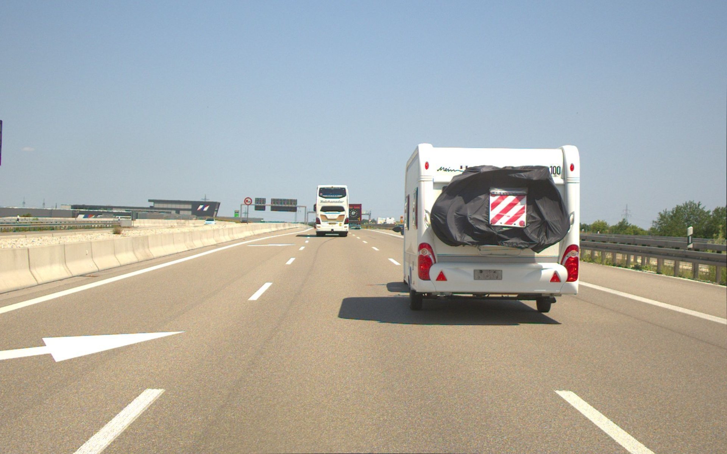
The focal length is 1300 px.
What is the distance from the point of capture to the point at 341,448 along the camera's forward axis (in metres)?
8.45

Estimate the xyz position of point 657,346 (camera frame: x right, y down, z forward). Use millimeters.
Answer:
(3517, 1467, 15404)

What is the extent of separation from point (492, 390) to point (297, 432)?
2.61 metres

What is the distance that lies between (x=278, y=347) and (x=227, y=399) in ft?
13.6

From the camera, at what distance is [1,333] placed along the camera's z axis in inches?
637

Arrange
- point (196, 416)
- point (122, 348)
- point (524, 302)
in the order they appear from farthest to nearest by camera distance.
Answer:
1. point (524, 302)
2. point (122, 348)
3. point (196, 416)

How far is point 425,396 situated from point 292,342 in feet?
15.7

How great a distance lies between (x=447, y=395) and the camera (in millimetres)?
10995

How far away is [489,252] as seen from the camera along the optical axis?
16897 millimetres

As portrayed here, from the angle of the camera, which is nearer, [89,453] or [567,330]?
[89,453]

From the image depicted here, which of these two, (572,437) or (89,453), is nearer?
(89,453)

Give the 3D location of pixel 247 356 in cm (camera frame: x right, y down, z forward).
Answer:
(-122, 143, 1390)

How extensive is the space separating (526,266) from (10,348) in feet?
21.5

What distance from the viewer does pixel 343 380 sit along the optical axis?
1195 cm

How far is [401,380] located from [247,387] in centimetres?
151

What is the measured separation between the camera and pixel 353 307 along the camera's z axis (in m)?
21.1

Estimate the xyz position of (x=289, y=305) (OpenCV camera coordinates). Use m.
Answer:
(-1.21, 1.38, 21.75)

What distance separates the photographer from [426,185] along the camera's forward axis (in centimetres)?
1944

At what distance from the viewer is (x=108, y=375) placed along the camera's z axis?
1217 cm

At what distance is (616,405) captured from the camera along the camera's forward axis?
34.2ft

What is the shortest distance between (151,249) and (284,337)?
2693 cm

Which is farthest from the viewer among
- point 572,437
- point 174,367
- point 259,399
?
point 174,367

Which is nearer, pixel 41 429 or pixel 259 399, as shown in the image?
pixel 41 429
